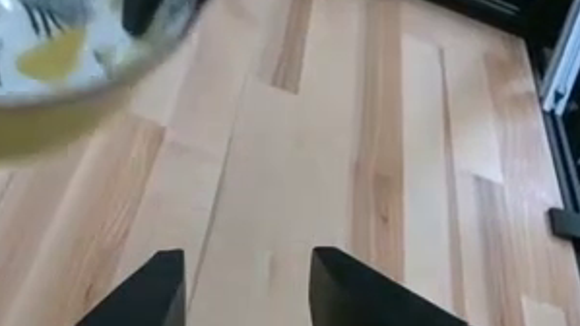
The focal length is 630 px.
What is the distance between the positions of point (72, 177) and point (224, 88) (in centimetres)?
15.0

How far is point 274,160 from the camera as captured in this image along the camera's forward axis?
450mm

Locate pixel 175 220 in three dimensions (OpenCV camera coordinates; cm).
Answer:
(-7.2, 3.5, 38.3)

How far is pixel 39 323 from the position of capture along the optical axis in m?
0.308

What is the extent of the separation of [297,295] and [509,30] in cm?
45.3

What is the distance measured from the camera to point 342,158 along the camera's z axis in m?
0.479

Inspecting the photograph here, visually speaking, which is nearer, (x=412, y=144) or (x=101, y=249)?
(x=101, y=249)

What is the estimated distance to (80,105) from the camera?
0.156 m

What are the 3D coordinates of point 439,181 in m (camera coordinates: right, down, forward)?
(0.112, 0.014, 0.505)

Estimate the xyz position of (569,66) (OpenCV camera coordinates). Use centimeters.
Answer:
(25.9, -9.0, 63.6)

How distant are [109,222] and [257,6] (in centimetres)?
27.7

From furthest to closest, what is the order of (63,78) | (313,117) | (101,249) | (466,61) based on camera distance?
(466,61)
(313,117)
(101,249)
(63,78)

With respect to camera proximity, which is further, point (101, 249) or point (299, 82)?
point (299, 82)

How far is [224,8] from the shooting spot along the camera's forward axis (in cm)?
54.4

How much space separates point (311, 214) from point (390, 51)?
9.03 inches

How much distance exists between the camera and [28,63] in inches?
7.73

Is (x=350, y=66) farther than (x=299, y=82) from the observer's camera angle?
Yes

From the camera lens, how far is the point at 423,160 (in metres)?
0.513

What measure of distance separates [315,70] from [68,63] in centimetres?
35.5

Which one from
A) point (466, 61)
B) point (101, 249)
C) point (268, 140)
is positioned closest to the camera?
point (101, 249)

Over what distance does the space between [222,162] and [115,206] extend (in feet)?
0.283

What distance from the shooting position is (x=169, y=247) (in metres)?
0.370

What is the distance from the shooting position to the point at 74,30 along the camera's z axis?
20.2 centimetres
